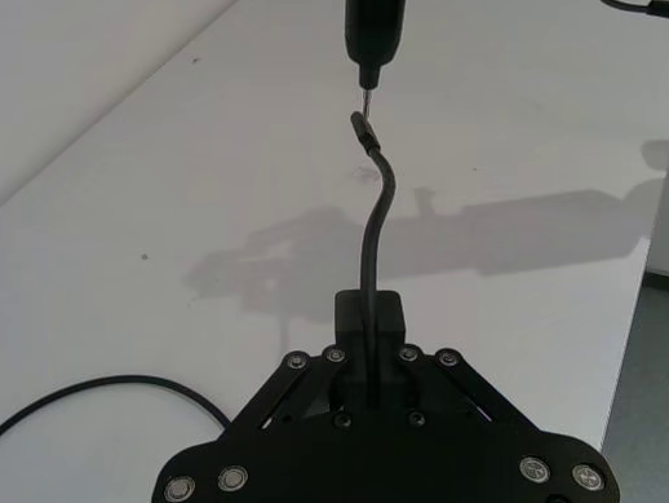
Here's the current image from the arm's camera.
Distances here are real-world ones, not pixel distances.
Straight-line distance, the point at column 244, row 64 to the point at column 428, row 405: 56.1 cm.
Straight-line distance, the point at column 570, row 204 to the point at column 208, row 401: 29.1 cm.
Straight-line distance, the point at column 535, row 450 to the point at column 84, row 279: 34.6 cm.
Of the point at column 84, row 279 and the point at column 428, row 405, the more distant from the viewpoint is the point at column 84, row 279.
